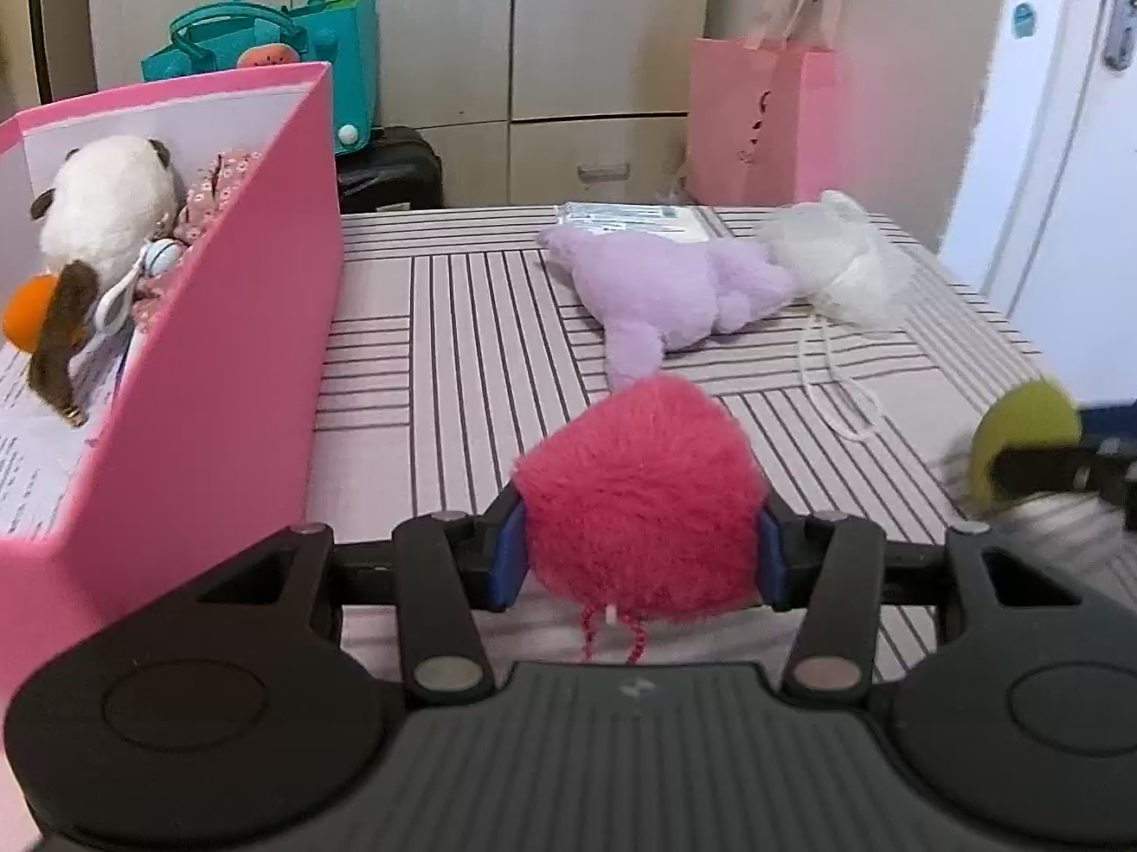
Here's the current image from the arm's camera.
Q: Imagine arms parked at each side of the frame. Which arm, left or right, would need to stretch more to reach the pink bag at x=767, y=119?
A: left
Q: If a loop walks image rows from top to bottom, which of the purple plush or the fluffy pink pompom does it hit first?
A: the purple plush
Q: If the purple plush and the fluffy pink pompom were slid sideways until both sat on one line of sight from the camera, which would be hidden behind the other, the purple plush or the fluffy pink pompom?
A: the purple plush
